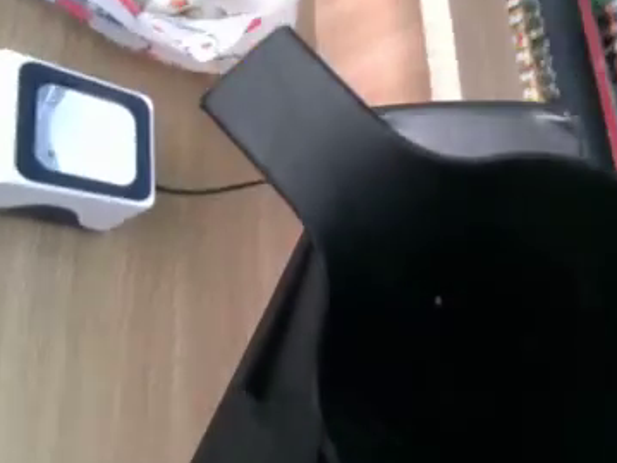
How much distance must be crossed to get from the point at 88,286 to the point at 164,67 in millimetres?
242

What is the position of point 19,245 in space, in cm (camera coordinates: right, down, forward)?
(-20.1, 1.0, 42.3)

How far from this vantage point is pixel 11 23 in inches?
18.26

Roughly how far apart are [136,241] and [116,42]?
0.186 metres

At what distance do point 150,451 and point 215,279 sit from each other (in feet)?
0.556

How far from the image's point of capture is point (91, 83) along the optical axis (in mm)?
428

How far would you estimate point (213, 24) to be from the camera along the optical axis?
1.738 feet

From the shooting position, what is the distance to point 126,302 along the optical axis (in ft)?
1.573

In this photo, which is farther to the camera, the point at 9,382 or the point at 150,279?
the point at 150,279

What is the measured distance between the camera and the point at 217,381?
0.530m

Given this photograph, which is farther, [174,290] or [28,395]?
[174,290]

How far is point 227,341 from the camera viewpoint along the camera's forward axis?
554mm

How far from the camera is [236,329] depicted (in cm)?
56.8

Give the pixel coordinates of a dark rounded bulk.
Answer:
(525, 329)

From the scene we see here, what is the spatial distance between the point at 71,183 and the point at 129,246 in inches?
4.24

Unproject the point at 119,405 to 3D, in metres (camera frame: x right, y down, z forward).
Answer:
(-0.144, 0.135, 0.449)

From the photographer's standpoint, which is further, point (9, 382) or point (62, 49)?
point (62, 49)

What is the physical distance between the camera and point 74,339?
436mm
